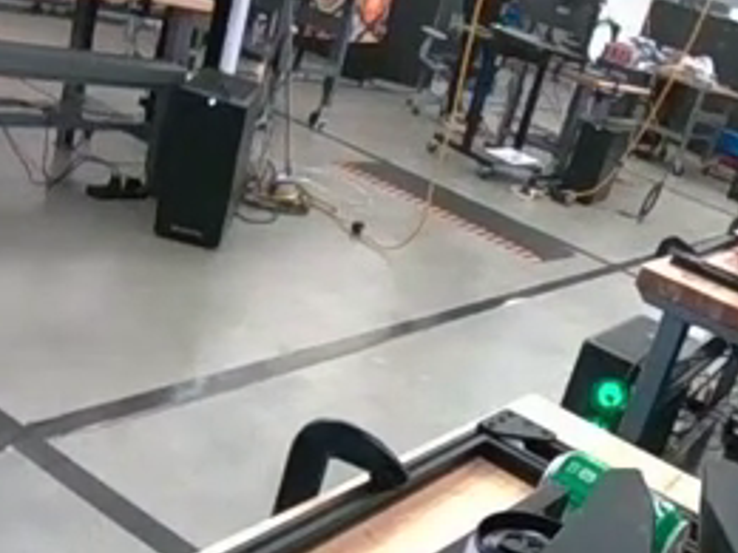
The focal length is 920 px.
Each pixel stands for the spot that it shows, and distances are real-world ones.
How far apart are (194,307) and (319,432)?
8.409 ft

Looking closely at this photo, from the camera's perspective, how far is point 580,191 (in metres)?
5.77

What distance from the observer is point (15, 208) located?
3.74 meters

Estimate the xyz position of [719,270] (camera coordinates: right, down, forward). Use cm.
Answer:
(74.0, -1.7, 185.8)

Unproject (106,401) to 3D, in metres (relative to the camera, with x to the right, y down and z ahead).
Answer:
(-0.666, 0.334, 2.583)

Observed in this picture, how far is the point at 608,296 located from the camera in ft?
14.71

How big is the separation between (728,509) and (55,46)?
3.97 meters

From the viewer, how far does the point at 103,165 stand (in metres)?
4.20

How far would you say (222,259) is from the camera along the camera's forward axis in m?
3.77

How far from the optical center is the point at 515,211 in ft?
17.80

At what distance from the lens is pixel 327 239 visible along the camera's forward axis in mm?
4275

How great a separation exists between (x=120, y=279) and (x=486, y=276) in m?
1.67

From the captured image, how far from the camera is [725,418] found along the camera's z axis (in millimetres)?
2705

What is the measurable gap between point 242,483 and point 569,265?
288.4 cm

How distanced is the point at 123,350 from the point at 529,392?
1339 millimetres

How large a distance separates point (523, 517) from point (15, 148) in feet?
13.79

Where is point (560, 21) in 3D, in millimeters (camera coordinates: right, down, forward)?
(1162, -1537, 5557)

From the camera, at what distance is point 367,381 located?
304.8cm
